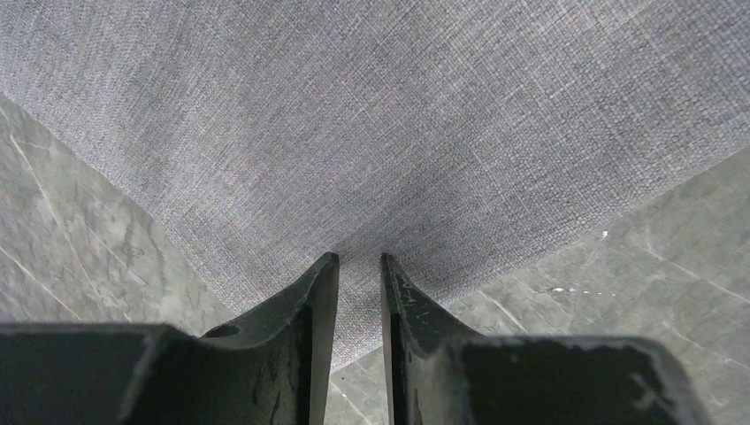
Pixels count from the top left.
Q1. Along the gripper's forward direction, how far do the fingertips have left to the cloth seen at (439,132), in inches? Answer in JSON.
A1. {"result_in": 0.6}

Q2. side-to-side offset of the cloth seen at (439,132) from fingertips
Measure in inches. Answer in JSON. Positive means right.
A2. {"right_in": 1.0}

